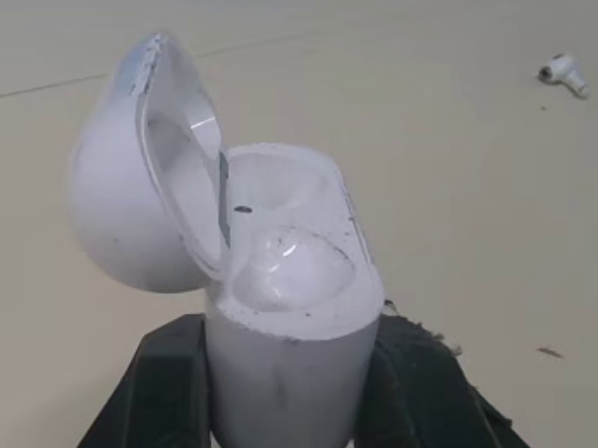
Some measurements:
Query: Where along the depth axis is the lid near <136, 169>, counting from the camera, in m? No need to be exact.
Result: Roughly 0.07 m.
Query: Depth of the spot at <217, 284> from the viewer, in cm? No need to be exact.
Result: Its depth is about 8 cm.
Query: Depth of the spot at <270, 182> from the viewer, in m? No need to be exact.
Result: Approximately 0.09 m.
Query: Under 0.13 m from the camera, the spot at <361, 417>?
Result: Yes
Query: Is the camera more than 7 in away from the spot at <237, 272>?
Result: No
